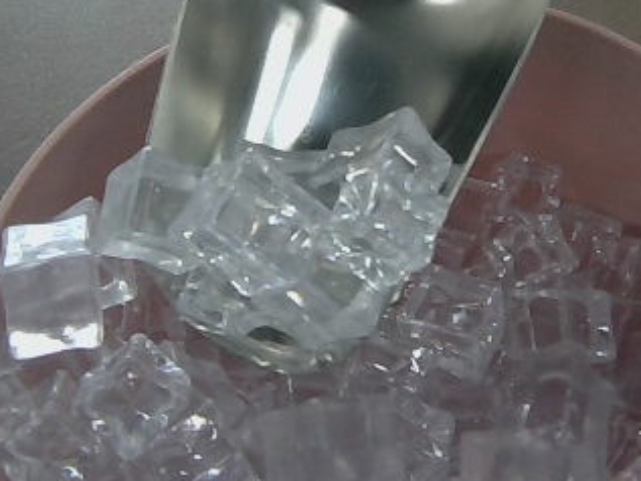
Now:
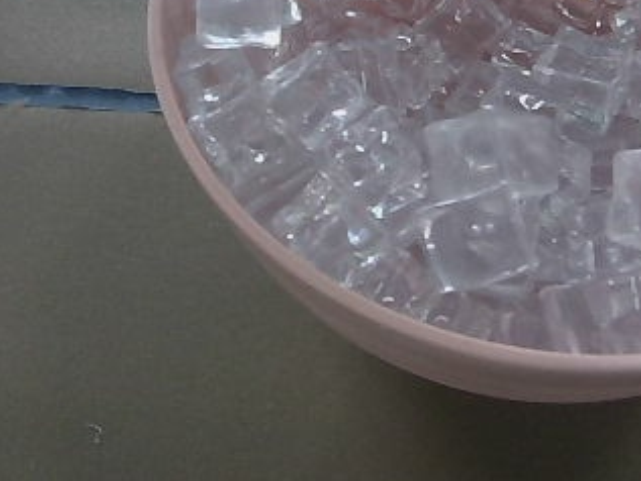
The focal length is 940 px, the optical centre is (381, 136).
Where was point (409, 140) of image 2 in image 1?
[245, 430]
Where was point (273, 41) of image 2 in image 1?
[90, 336]
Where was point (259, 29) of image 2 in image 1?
[72, 327]
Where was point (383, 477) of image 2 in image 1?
out of view
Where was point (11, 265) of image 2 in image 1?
out of view
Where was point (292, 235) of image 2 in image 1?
out of view
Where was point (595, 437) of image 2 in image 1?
out of view
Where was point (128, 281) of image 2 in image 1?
out of view
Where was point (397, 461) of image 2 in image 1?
out of view
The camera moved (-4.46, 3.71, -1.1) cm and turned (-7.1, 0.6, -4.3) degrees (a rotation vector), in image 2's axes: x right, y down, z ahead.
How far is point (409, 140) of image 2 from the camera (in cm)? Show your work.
Same point in image 1: (245, 430)
Lens distortion: small
Without the rotation = (245, 430) rotated by (7.1, -0.6, 4.3) degrees = (222, 296)
Parallax in x = 222 − 409 = -187 px
Pixels from centre = 222 − 381 = -159 px
Depth = (focal length × move right − pixels from centre × move ahead) ÷ parallax = (940 × (-4.46) − (-159) × (-1.1)) ÷ (-187) = (-4192.4 − 174.9) ÷ (-187) = -4367.3 ÷ (-187) = 23.4 cm
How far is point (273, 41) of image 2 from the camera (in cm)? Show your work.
Same point in image 1: (90, 336)
Lens distortion: small
Without the rotation = (90, 336) rotated by (7.1, -0.6, 4.3) degrees = (75, 195)
Parallax in x = 75 − 273 = -198 px
Pixels from centre = 75 − 381 = -306 px
Depth = (focal length × move right − pixels from centre × move ahead) ÷ parallax = (940 × (-4.46) − (-306) × (-1.1)) ÷ (-198) = (-4192.4 − 336.6) ÷ (-198) = -4529 ÷ (-198) = 22.9 cm
